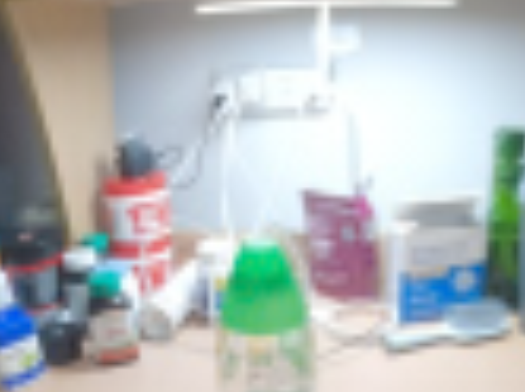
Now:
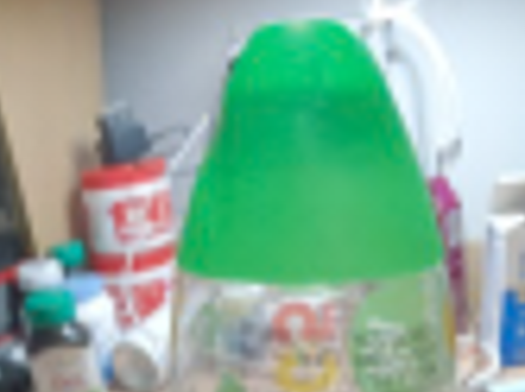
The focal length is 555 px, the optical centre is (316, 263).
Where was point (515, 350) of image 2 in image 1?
[409, 311]
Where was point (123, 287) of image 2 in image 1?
[141, 267]
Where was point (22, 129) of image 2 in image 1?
[64, 153]
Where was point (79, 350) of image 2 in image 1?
[123, 312]
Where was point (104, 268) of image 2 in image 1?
[125, 253]
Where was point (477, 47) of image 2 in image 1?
[399, 89]
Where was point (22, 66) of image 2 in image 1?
[62, 105]
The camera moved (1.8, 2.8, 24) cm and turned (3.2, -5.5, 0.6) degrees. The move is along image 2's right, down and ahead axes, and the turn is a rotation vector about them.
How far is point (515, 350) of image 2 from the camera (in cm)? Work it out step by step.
Same point in image 1: (409, 311)
Lens distortion: too large to triangulate
Depth: about 44.8 cm
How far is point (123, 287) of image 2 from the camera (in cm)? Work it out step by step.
Same point in image 1: (141, 267)
Lens distortion: too large to triangulate
Depth: about 55.6 cm
